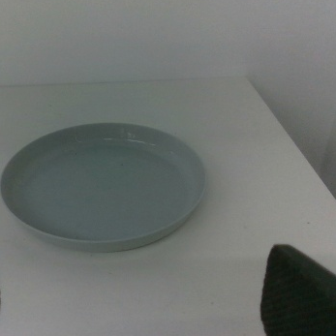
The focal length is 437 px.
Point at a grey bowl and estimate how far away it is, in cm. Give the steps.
Pixel: (103, 184)
Edge pixels: (0, 187), (203, 187)
Span in the image = 203 - 0 = 203 px
Physical span ≈ 17.9 cm
Distance from the camera = focal length * physical span / span in the image = 437 * 17.9 / 203 = 38.5 cm
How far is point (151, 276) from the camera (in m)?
0.319
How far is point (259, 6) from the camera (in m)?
0.575
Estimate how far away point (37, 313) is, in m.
0.296
